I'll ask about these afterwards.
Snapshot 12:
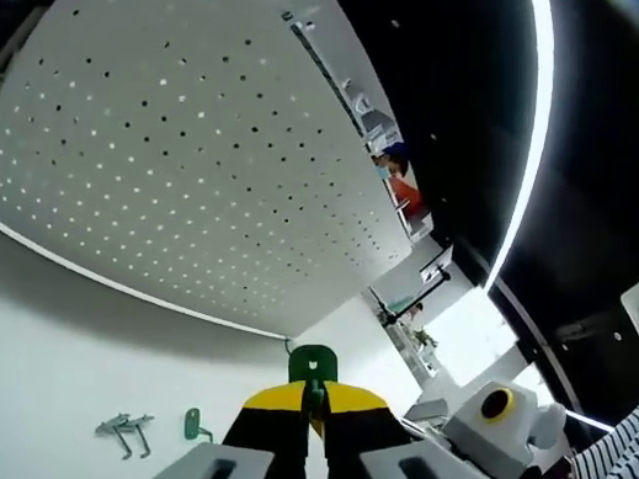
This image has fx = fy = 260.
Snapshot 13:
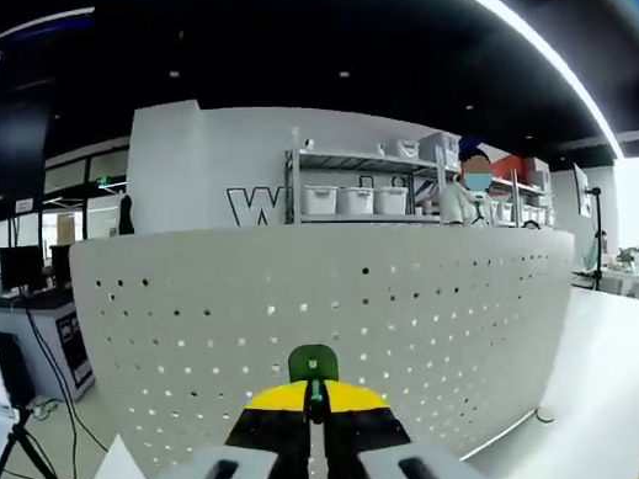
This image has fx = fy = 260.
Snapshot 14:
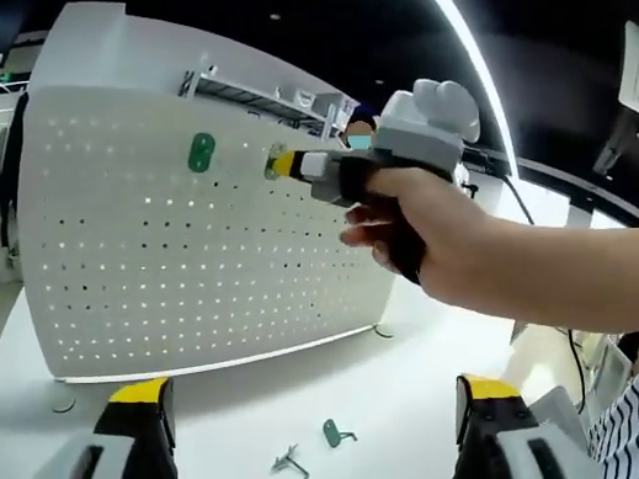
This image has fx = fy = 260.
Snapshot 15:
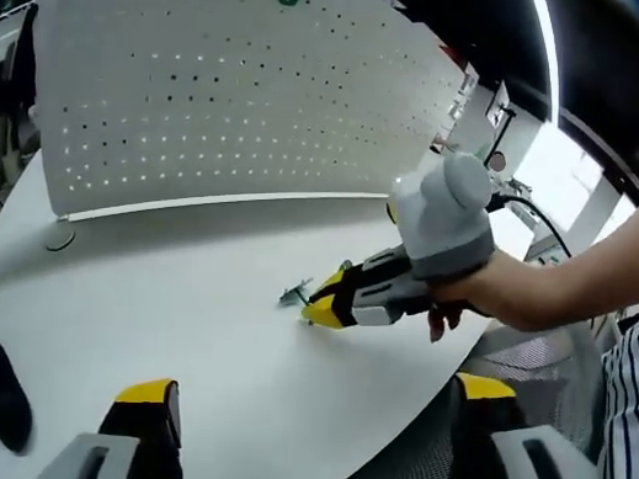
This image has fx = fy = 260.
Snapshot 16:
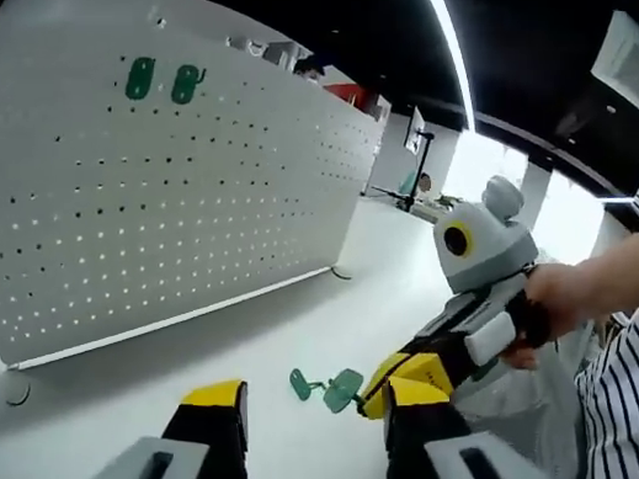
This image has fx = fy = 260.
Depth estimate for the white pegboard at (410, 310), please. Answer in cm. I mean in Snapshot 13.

22 cm or so.

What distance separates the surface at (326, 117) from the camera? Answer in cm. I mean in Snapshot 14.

265 cm from the camera.

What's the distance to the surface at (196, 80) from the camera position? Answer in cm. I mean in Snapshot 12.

18 cm, roughly.

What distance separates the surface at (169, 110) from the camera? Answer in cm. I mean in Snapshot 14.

Looks like 22 cm.

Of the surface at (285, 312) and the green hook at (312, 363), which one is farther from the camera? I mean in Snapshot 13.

The surface at (285, 312) is further away.

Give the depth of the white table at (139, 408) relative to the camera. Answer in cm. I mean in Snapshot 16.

Estimated at 18 cm.

